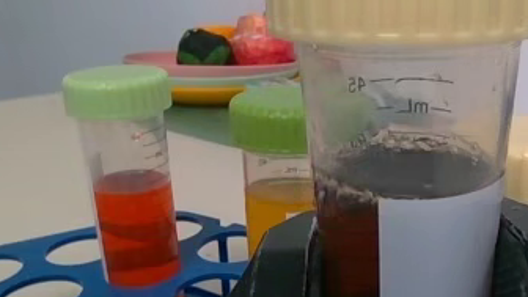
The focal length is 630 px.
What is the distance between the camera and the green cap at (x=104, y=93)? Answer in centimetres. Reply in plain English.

The estimated depth of the green cap at (x=104, y=93) from the camera is 20.3 cm.

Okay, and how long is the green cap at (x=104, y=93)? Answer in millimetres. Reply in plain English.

At full length, the green cap at (x=104, y=93) measures close to 34 mm.

